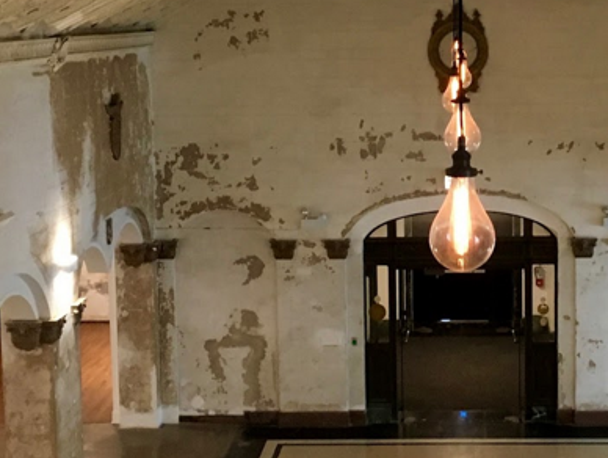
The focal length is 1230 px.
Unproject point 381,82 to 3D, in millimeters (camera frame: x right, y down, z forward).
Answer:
(903, -1706, 14260)

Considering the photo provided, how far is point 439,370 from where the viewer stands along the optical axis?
54.7ft

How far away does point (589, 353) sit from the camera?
14.4 m

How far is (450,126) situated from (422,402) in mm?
9666

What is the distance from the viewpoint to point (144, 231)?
14.6 m

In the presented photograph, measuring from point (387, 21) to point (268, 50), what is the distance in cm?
144

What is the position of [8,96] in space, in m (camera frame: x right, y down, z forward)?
(-2.43, -1.11, 10.52)

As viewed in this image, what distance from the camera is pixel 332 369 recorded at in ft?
48.7

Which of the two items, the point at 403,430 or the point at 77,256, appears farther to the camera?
the point at 403,430

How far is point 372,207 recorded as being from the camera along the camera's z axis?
573 inches

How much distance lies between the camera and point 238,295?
15010 millimetres

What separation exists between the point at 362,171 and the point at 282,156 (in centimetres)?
97

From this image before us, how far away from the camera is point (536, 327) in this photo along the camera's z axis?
1532 cm

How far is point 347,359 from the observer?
1480 centimetres

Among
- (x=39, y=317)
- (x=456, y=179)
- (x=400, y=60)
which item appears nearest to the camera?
(x=456, y=179)

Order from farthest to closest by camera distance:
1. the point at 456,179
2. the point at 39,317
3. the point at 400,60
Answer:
the point at 400,60 > the point at 39,317 > the point at 456,179

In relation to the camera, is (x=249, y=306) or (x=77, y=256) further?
(x=249, y=306)

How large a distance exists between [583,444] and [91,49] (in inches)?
272

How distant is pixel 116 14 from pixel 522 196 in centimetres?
506

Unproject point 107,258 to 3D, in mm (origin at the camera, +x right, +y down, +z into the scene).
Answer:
(-2064, 300, 13409)

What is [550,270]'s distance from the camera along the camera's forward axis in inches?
614

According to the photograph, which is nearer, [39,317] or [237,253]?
[39,317]

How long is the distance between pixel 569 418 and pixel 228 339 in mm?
4213
